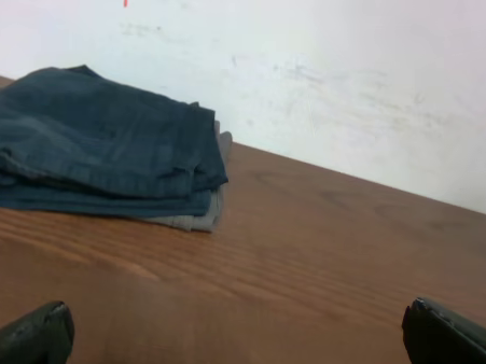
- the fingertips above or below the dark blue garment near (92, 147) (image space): below
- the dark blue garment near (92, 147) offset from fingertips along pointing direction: 29.5 cm
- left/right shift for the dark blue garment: 16.2 cm to the left
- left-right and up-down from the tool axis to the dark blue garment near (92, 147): 16.2 cm to the left, then 4.9 cm down
